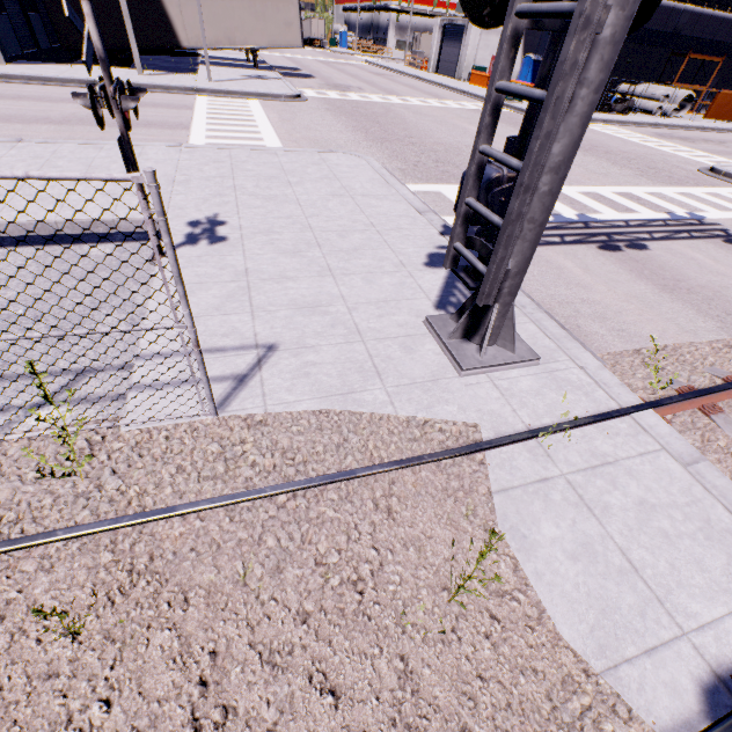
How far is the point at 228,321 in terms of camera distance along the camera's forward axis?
15.0 feet

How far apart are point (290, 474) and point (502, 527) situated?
1748 millimetres

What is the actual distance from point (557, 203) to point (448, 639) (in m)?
11.5

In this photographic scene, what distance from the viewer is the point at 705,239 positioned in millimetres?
9462

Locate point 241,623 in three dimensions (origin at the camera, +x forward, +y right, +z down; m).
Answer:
(2.26, -0.76, 1.56)

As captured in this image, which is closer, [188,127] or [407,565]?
[407,565]

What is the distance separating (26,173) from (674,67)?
54.5m

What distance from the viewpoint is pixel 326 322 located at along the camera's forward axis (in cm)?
476

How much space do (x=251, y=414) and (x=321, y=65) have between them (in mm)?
49137

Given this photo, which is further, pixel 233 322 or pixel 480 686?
pixel 233 322

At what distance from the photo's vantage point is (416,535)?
2.79 meters

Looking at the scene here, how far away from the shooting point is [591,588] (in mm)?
2668

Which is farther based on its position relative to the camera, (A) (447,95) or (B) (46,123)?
(A) (447,95)

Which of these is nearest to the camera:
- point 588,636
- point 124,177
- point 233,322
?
point 124,177

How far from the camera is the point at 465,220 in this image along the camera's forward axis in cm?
395

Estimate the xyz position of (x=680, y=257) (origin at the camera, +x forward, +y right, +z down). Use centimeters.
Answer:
(834, 710, -244)

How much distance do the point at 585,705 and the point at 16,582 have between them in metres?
3.50

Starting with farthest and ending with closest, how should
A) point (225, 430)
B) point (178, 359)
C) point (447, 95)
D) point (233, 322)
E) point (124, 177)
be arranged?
1. point (447, 95)
2. point (233, 322)
3. point (178, 359)
4. point (225, 430)
5. point (124, 177)

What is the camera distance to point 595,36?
2.65m

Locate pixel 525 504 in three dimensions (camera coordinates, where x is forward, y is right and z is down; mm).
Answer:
(3117, 1340, 1164)

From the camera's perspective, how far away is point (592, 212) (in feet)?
33.5

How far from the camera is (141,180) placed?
2.10m

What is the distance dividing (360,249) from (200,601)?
5.50m
